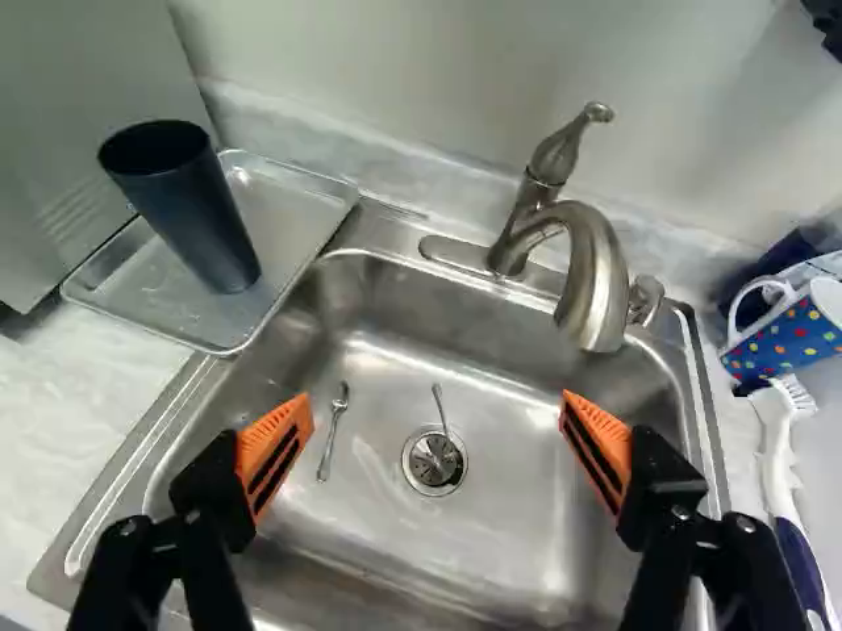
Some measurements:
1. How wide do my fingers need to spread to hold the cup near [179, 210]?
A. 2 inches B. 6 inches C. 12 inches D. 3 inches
D
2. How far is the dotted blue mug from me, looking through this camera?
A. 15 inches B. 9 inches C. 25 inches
A
